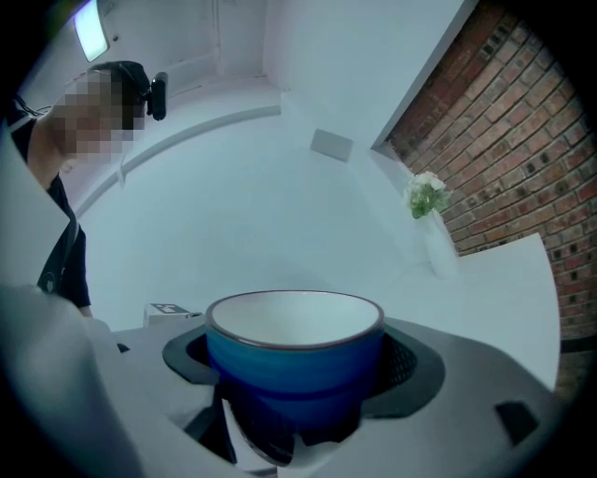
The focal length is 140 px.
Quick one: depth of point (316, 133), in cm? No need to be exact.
around 62 cm
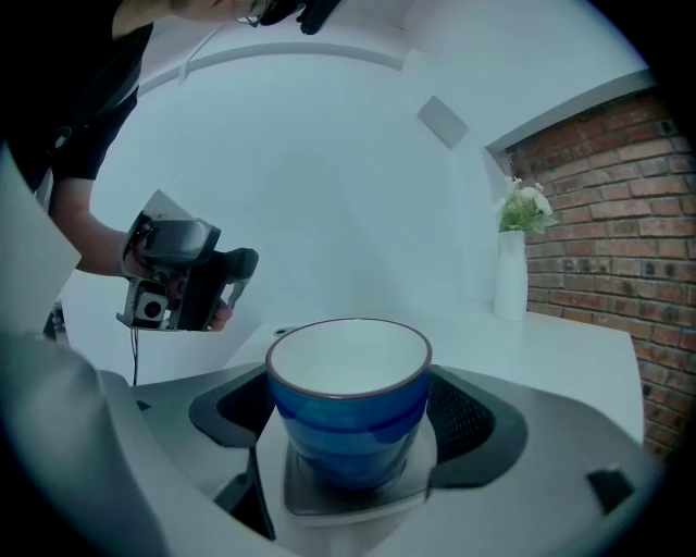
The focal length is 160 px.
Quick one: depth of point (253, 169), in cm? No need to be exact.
around 43 cm
